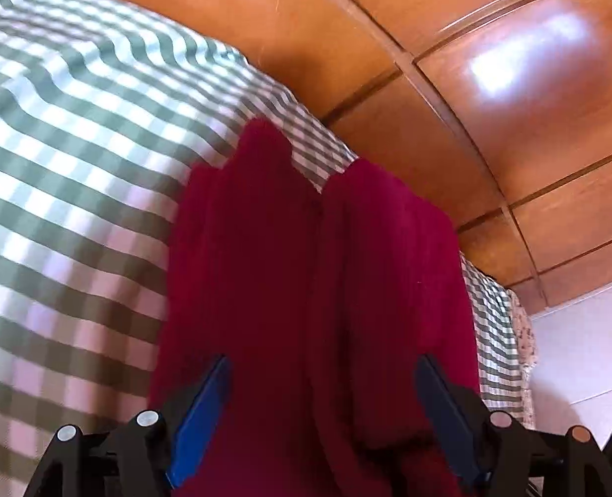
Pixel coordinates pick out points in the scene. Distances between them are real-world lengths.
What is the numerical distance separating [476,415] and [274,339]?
105 millimetres

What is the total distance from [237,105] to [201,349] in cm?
23.1

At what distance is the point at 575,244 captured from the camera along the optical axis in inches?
23.99

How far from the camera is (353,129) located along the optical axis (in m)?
0.45

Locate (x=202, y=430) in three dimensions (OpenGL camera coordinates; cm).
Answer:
(-3.1, -5.2, -7.4)

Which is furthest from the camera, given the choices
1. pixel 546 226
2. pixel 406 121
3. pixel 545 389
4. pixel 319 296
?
pixel 545 389

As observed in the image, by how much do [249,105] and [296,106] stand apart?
104mm

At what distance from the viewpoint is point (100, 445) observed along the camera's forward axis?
53 mm

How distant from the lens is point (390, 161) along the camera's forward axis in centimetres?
49.2

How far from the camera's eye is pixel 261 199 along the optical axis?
19.2 cm

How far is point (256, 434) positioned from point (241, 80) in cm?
33.4

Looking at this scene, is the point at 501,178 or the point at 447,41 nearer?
the point at 447,41

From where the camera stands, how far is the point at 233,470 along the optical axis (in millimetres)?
104

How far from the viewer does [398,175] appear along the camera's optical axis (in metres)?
0.51

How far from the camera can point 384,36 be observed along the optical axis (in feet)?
1.05

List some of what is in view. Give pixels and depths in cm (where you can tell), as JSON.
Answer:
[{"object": "green-and-white checked cloth", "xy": [49, 173]}, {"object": "dark red garment", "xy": [322, 267]}, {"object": "glossy wooden wardrobe", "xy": [521, 73], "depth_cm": 31.4}]

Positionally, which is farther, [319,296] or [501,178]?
[501,178]

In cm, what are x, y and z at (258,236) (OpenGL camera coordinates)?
(-2.8, 0.7, -17.9)
